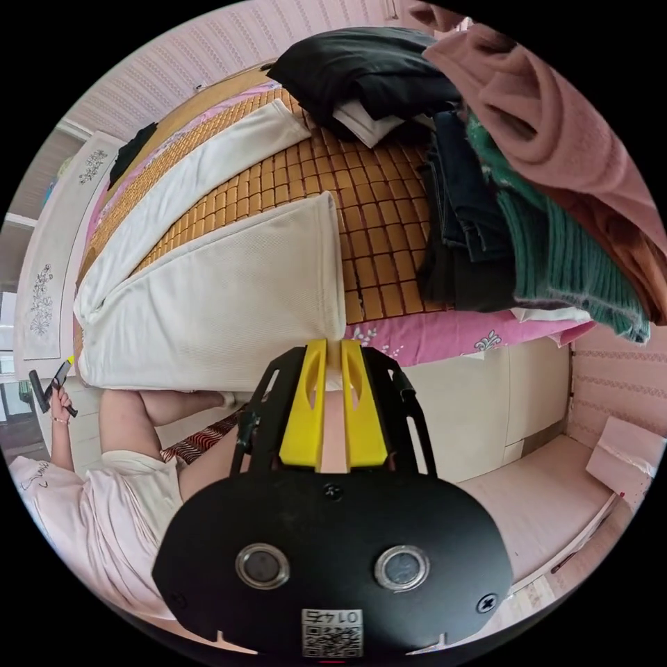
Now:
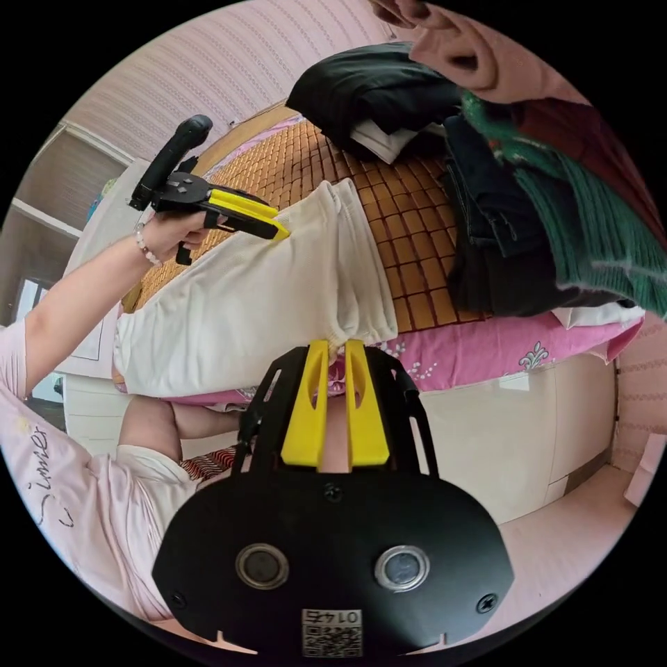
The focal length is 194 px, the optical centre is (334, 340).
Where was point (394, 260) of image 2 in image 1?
[368, 249]
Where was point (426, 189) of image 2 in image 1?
[404, 179]
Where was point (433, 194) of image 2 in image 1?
[410, 186]
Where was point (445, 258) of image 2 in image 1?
[416, 252]
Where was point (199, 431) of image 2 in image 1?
[170, 416]
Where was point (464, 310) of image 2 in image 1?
[429, 301]
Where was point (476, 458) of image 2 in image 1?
[435, 421]
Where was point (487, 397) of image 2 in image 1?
[444, 366]
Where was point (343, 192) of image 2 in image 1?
moved
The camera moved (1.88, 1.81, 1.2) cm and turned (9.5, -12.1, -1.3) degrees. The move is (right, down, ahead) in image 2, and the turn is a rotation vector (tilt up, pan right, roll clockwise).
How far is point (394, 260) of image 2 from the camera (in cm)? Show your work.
Same point in image 1: (368, 249)
Lens distortion: small
Without the rotation = (368, 249) rotated by (-9.5, 12.1, 1.3) degrees = (411, 283)
Disparity in y = 283 - 260 = 23 px
Pixels from centre = 283 - 340 = -57 px
Depth = (focal length * move down - pixels from centre * move ahead) / disparity = (194 * 1.81 - (-57) * 1.2) / 23 = (351.14 - (-68.4)) / 23 = 419.54 / 23 = 18.2 cm
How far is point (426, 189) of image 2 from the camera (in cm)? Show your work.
Same point in image 1: (404, 179)
Lens distortion: too large to triangulate
Depth: about 17.9 cm
